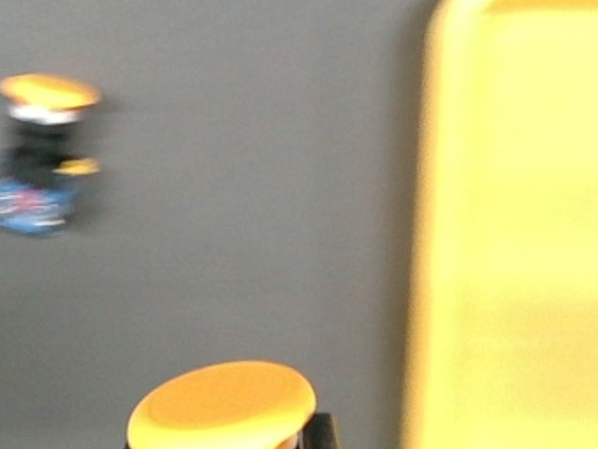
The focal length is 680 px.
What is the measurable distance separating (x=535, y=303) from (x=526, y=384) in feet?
0.176

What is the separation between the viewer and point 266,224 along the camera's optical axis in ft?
1.237

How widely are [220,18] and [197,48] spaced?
0.019 metres

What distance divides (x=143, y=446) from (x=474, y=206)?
283mm

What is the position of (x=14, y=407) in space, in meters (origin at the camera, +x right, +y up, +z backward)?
(-0.168, -0.108, -0.393)

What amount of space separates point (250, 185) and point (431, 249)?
0.102 metres

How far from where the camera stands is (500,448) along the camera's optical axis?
43.2cm

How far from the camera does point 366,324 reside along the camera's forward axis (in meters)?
0.400

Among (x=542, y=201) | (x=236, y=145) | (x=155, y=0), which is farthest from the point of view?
(x=542, y=201)

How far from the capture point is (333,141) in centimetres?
36.7

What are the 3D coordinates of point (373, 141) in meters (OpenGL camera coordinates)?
(0.040, 0.045, -0.370)

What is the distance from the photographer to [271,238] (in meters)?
0.380

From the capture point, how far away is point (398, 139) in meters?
0.371

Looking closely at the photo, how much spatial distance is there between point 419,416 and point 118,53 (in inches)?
10.22

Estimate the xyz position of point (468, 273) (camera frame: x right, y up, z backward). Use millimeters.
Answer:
(97, -28, -394)

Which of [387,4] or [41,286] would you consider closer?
[387,4]

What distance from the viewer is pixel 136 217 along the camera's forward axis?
369 millimetres

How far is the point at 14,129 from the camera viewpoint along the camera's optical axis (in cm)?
32.5

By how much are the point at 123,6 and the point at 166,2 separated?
2.1 cm

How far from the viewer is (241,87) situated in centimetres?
35.5

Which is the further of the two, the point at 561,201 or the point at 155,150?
the point at 561,201

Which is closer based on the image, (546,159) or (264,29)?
(264,29)

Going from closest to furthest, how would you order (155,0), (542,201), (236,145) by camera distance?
(155,0) < (236,145) < (542,201)
